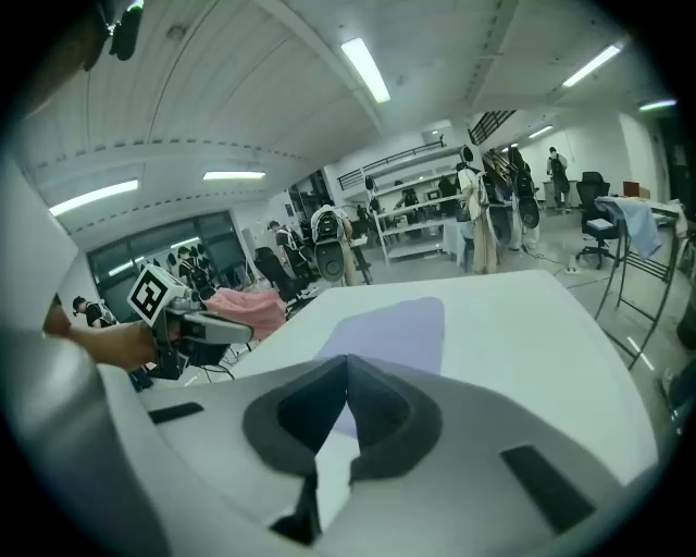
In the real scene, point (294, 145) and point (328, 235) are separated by 8.0 ft, point to point.
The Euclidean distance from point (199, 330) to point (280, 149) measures 12.0 ft.
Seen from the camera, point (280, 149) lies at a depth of 8.5 ft.
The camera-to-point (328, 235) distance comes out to 5.6 ft.
